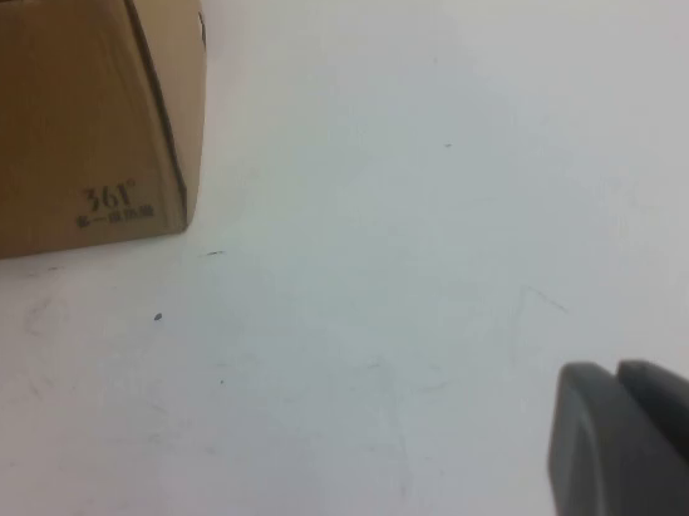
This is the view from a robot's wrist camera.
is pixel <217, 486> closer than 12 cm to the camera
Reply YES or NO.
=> NO
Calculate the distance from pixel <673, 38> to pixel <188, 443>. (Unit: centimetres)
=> About 38.9 cm.
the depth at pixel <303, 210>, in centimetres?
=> Around 37.9 cm.
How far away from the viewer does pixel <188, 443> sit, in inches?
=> I'd say 10.8 in.
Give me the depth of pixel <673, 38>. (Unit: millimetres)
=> I'd estimate 481 mm.
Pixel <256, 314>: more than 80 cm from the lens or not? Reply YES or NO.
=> NO
